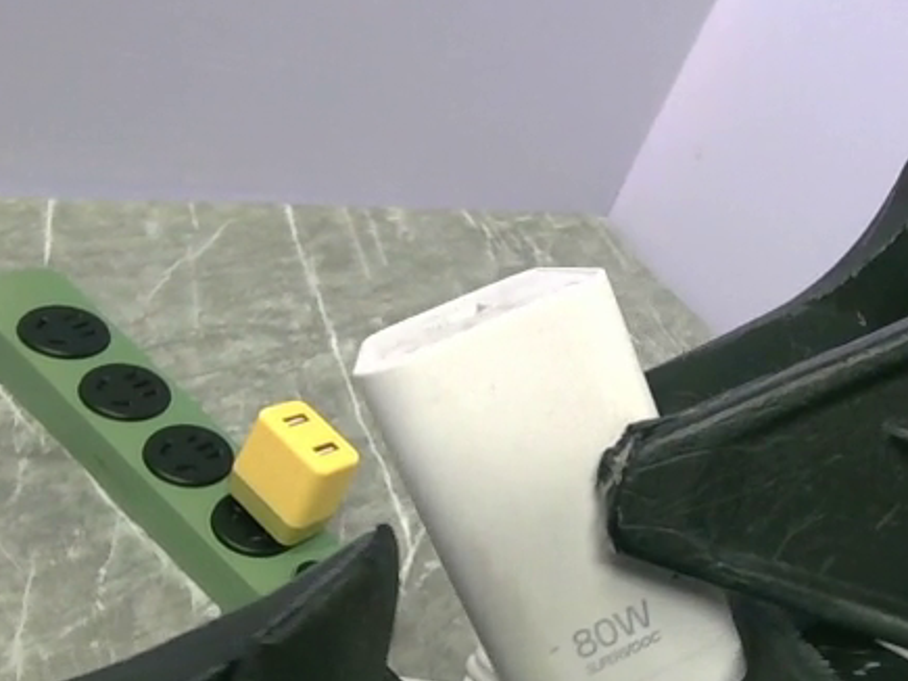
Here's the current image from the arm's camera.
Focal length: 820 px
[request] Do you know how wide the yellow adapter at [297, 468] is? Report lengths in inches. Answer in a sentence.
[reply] The real width of the yellow adapter at [297, 468] is roughly 2 inches.
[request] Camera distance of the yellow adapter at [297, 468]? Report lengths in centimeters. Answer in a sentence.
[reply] The distance from the camera to the yellow adapter at [297, 468] is 32 centimeters.
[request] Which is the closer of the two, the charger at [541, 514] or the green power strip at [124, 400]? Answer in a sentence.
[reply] In this photo, of the charger at [541, 514] and the green power strip at [124, 400], the one closer to the camera is the charger.
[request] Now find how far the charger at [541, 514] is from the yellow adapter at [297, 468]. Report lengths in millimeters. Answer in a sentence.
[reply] The estimated distance from the charger at [541, 514] to the yellow adapter at [297, 468] is 247 millimeters.
